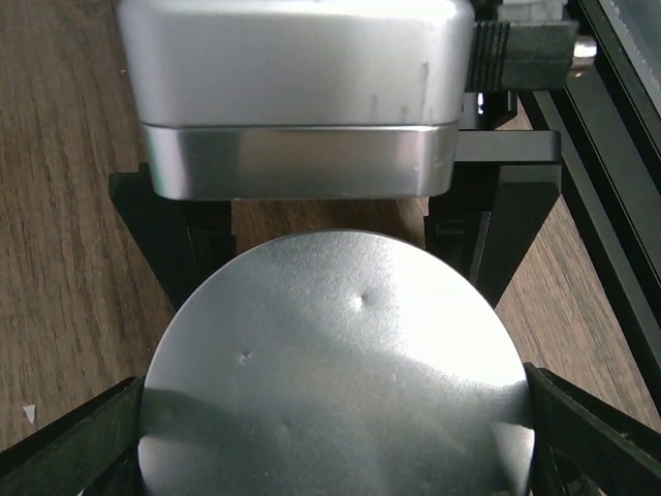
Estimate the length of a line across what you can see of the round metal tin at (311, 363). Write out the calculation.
Physical size ~ 7.7 cm
Edges: (152, 363), (521, 363)
Apparent size = 521 - 152 = 369 px
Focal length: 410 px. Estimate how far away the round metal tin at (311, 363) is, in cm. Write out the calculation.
Depth = focal length * physical size / apparent size = 410 * 7.7 / 369 = 8.6 cm
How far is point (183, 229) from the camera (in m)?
0.11
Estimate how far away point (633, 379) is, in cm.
18.3
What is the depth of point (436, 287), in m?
0.08
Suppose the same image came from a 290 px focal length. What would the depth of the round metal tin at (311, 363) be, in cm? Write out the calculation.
Depth = focal length * physical size / apparent size = 290 * 7.7 / 369 = 6.1 cm
